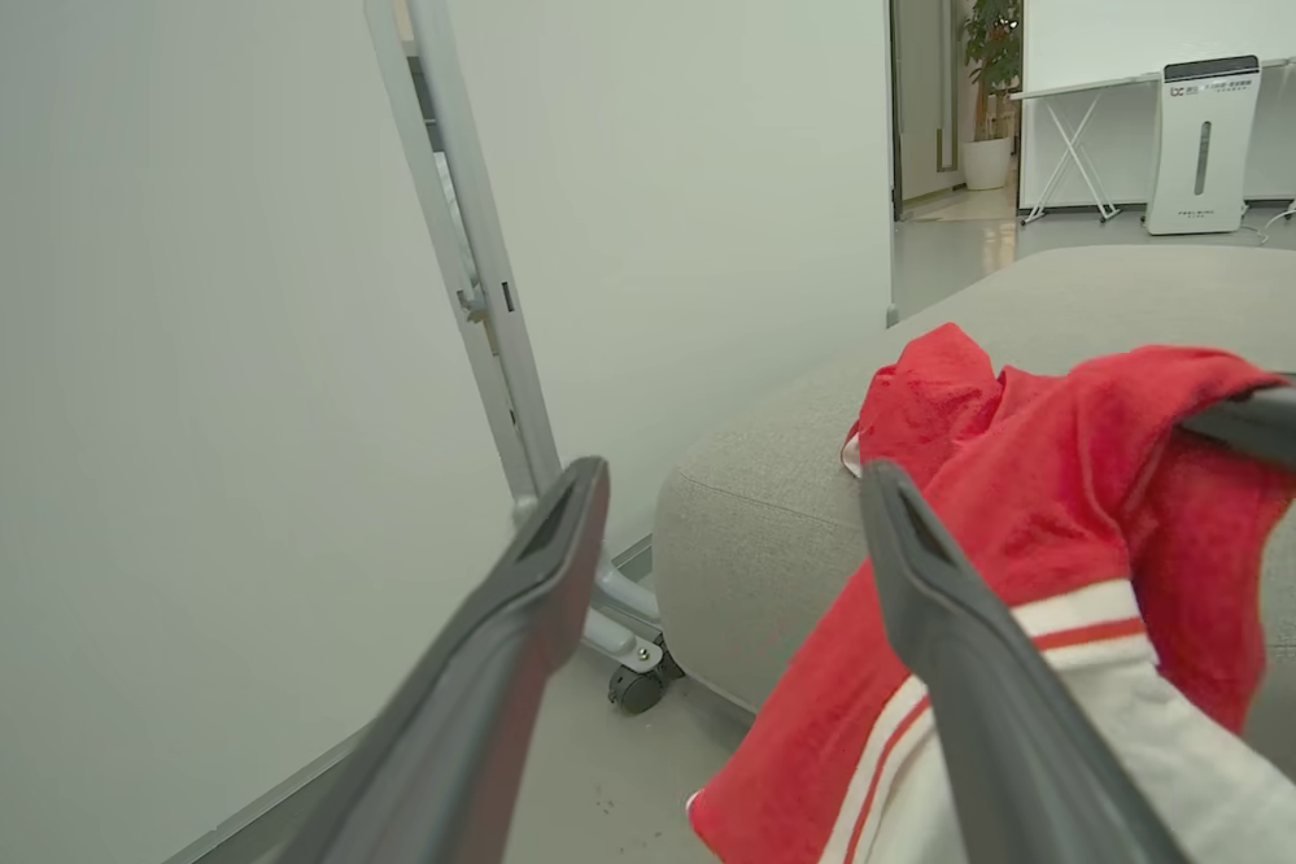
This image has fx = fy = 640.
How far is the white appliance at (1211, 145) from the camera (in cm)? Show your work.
Actual size ≈ 36.5 cm
Endpoints: (1157, 140), (1247, 149)
Size in pixels = √((1247 - 1157)² + (149 - 140)²) = 90 px
Depth = focal length · actual size / size in pixels = 640 · 36.5 / 90 = 259.6 cm
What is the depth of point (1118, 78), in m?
3.06
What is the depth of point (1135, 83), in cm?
304.7
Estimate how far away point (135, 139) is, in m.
0.47
